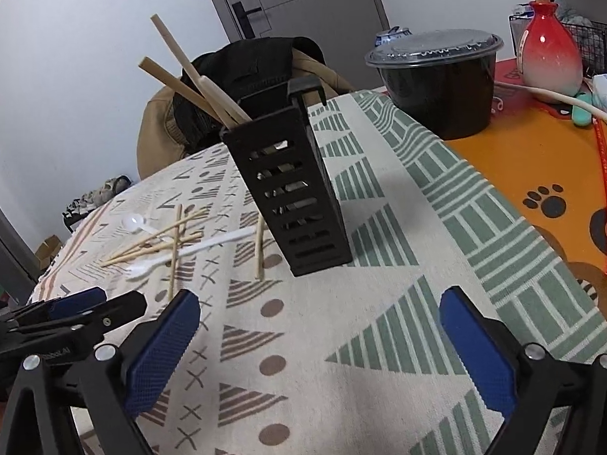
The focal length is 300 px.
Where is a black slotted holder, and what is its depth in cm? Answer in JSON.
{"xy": [275, 152], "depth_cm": 17.1}
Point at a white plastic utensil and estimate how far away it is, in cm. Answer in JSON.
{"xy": [141, 268], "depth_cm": 30.3}
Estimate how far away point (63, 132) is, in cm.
151.0
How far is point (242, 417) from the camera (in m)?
0.143
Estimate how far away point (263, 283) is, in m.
0.232
